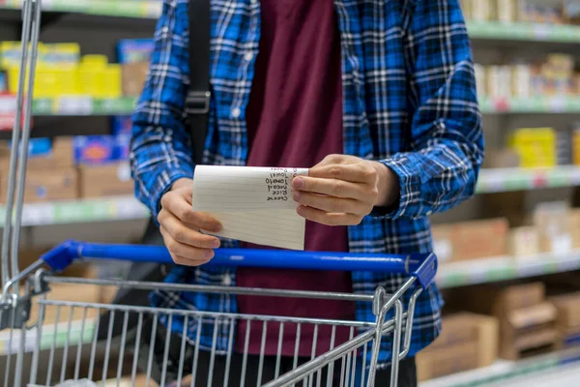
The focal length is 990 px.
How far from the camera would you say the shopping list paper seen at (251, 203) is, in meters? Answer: 1.396 m
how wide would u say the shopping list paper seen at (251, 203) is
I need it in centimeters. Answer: 11.0 cm
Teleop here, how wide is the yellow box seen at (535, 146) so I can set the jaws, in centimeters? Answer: 15.3 cm
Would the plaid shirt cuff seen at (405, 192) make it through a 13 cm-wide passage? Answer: Yes
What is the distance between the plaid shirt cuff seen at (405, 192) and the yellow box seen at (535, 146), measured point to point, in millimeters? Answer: 1674 mm
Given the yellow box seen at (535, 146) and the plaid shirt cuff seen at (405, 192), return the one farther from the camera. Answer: The yellow box
